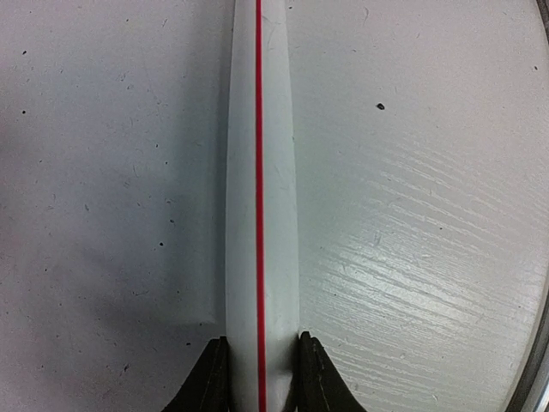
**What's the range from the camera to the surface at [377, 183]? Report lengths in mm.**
115 mm

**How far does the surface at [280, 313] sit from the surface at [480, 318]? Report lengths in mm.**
92 mm

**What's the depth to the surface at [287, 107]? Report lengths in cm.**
12.4 cm

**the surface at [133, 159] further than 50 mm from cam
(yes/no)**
yes

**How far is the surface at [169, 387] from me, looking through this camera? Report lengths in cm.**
10.1 cm

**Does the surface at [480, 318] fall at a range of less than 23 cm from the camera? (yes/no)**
yes

